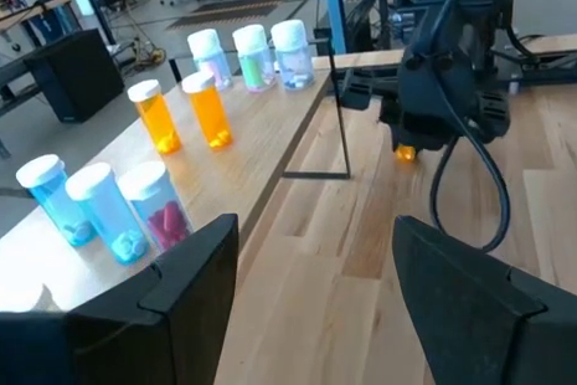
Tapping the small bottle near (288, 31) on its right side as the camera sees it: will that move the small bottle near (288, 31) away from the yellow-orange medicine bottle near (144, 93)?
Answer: no
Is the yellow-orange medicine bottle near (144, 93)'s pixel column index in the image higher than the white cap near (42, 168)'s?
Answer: yes
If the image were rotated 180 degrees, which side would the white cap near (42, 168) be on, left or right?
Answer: right
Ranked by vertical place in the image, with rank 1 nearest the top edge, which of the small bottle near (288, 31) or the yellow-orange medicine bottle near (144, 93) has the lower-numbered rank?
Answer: the small bottle
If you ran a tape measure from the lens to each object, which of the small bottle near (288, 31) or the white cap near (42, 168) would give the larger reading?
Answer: the small bottle
